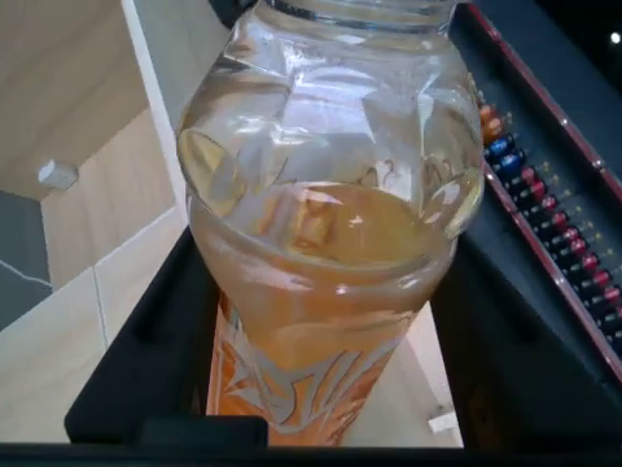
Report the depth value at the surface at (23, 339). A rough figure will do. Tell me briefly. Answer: I'd say 0.4 meters.
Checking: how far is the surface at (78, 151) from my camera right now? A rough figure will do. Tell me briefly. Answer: 1.4 meters or so.
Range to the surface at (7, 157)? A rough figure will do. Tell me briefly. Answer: 1.3 meters from the camera.
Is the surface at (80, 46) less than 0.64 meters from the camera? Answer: no
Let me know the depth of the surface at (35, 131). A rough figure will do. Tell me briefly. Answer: It's 1.2 meters away.
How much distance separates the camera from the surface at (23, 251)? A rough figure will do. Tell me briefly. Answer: Approximately 1.4 meters.
